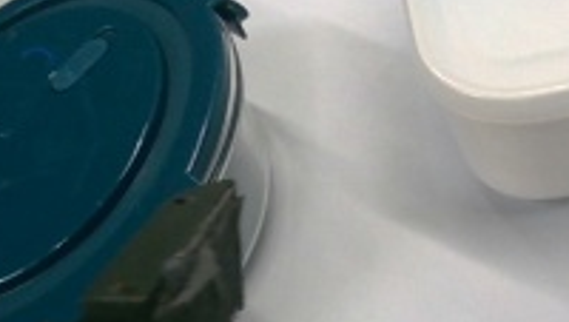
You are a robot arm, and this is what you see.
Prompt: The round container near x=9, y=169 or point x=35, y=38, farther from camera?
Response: point x=35, y=38

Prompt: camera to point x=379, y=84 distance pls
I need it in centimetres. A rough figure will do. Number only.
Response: 25

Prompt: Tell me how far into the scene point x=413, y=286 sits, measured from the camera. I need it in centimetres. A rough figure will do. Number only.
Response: 20

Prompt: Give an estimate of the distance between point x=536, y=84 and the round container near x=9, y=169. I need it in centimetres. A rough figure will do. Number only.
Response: 15

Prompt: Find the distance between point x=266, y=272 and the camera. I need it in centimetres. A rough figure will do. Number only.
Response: 22

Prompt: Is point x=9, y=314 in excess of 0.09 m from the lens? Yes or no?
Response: yes

